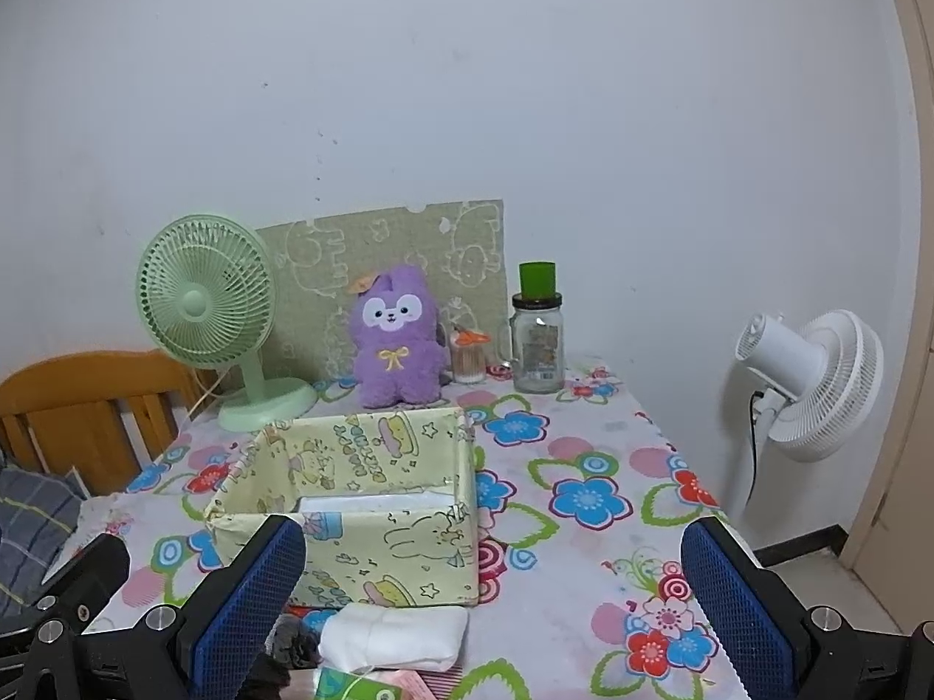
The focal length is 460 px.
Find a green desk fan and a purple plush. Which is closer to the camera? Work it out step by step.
Green desk fan: at (206, 279), depth ≈ 48.0 cm
Purple plush: at (403, 359), depth ≈ 64.2 cm
Depths: 48.0 < 64.2
Closer: green desk fan
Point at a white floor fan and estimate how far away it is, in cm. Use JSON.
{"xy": [821, 373], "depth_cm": 63.0}
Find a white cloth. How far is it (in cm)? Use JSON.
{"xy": [362, 636], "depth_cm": 24.8}
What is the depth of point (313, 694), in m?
0.23
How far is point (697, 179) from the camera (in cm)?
69.2
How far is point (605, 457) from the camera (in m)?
0.50
